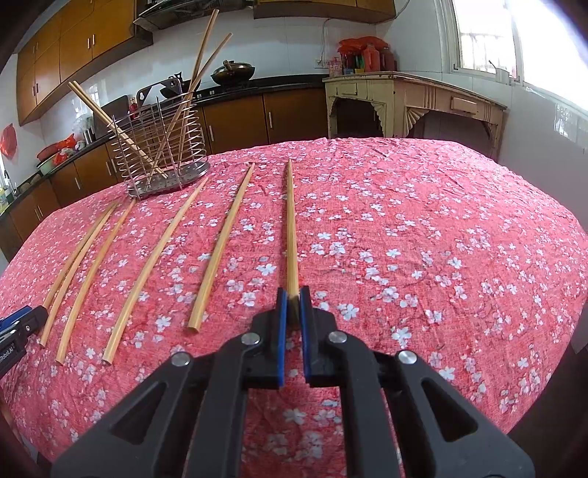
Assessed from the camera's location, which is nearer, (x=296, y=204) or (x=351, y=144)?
(x=296, y=204)

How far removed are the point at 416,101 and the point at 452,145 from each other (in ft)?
0.934

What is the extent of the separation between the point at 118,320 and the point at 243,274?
0.321 ft

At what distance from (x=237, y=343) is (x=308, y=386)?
0.043 metres

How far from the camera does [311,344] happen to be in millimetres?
78

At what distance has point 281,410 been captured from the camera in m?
0.080

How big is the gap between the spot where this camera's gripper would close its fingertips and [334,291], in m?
0.025

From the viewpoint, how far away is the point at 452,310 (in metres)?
0.109

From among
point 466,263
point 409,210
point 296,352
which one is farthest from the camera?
point 409,210

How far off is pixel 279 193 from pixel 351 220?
89 mm

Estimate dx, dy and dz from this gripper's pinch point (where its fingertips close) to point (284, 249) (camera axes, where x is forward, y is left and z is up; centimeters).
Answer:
(3.7, 0.8, 3.0)

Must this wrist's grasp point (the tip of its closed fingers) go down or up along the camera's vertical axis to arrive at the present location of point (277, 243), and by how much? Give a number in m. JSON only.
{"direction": "up", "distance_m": 0.034}

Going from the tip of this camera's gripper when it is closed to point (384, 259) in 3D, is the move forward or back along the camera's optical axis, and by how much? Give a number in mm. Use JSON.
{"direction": "forward", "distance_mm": 20}

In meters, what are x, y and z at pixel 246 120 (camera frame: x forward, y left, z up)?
(1.224, 0.286, 0.730)

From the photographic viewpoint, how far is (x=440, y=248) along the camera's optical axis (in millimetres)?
151

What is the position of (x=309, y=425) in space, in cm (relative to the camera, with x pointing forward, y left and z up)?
(7.3, -0.7, -8.1)

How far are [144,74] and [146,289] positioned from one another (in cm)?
210.1

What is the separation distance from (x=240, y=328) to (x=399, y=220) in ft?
0.511

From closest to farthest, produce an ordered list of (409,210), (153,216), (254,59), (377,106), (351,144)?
(409,210)
(153,216)
(351,144)
(377,106)
(254,59)

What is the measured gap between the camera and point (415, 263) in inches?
5.61

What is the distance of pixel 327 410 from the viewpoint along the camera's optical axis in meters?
0.079

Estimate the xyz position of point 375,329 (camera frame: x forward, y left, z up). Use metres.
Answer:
(0.109, -0.044, -0.048)

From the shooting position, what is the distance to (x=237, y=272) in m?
0.151

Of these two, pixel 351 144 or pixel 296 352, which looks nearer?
pixel 296 352

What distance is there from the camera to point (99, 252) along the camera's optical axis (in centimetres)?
18.3

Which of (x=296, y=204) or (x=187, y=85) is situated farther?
(x=187, y=85)

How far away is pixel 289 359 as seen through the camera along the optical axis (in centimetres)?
10.1
